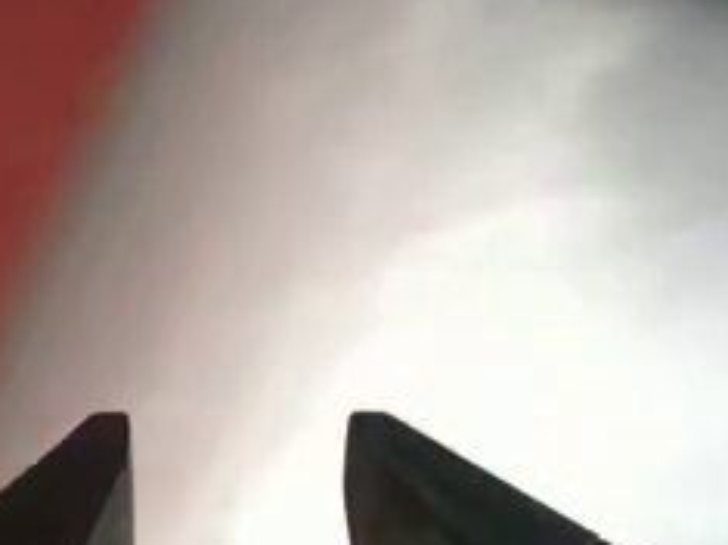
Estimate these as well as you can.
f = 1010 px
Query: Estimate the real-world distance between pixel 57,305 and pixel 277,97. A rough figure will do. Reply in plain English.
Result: My estimate is 121 mm.
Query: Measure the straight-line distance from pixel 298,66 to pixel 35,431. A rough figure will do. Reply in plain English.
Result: roughly 178 mm
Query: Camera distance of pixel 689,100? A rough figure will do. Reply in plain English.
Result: About 363 mm.
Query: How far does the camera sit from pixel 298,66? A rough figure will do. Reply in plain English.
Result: Pixel 298,66 sits about 397 mm away.
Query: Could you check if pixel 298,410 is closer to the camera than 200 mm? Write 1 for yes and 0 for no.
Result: 0
